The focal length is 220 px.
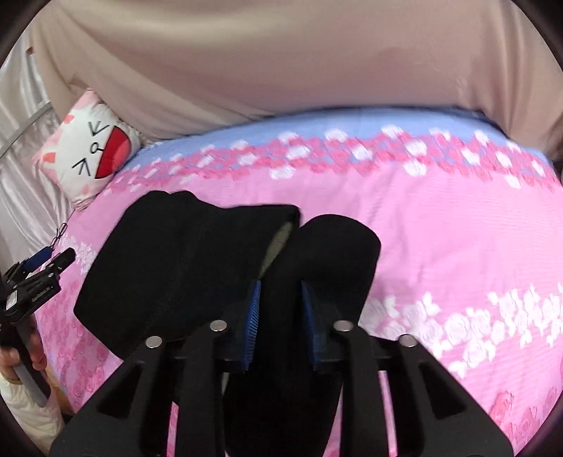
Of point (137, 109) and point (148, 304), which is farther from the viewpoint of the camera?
point (137, 109)

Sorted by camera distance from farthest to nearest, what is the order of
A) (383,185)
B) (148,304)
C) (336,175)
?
(336,175) > (383,185) > (148,304)

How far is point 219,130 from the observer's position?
503 mm

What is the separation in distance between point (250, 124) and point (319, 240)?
16.78 inches

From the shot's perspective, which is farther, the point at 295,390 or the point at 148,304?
the point at 148,304

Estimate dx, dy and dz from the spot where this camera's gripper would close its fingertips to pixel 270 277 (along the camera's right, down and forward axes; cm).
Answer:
(-0.7, -0.7, 0.2)

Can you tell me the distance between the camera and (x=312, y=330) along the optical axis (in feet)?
0.253

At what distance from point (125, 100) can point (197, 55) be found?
13.87 inches

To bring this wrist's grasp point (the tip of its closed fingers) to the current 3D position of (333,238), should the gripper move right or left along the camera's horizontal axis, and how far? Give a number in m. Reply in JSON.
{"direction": "right", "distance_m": 0.033}

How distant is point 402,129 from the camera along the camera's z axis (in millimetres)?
310

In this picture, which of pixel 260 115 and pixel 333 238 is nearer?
pixel 333 238

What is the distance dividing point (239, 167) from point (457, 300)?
0.354 m

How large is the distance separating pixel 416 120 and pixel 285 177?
0.930 feet

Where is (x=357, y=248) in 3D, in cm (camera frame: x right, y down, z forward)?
(5.0, 1.3, 13.4)

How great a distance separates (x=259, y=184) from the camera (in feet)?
1.008

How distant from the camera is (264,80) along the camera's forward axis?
0.322 metres

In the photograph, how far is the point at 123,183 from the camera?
1.657 feet

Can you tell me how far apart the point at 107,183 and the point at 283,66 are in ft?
2.261

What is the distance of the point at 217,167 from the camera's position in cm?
37.6

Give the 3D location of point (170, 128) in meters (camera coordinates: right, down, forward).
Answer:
(-0.318, -0.292, 0.521)

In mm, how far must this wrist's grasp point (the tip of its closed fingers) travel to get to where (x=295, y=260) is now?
19

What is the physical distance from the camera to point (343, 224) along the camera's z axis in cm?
14.4

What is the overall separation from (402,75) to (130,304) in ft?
1.592

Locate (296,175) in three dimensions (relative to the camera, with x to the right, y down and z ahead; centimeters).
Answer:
(2.2, -7.6, 29.9)

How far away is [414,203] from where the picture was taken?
21.3cm

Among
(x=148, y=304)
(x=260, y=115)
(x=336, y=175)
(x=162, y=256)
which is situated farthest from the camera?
(x=260, y=115)

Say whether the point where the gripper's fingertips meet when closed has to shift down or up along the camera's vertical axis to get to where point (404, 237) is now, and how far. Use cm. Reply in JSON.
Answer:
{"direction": "up", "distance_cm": 2.8}
